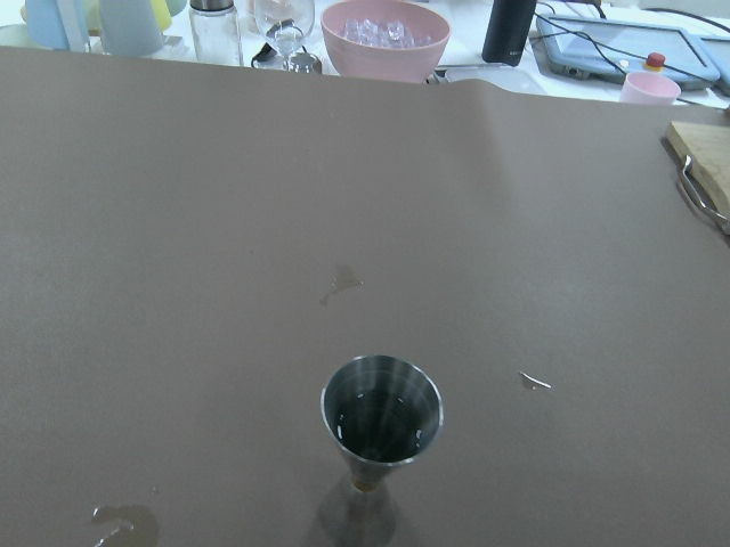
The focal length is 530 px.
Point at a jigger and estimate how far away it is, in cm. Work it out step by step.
Pixel: (381, 405)
Endpoints: (345, 364), (412, 461)
Apparent span = sqrt((412 - 345)^2 + (461 - 364)^2) = 118 px
Actual span: about 4.8 cm
Depth = focal length * actual span / apparent span = 530 * 4.8 / 118 = 21.6 cm
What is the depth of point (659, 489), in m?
0.31
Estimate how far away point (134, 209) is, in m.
0.45
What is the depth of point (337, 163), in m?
0.52
